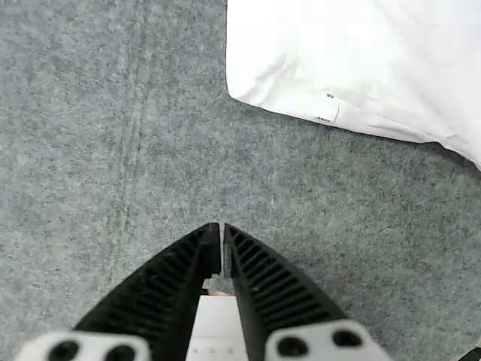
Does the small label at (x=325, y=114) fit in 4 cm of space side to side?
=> Yep.
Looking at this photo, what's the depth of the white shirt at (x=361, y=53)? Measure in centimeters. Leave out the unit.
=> 20.7
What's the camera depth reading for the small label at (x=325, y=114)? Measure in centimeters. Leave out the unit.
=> 21.5
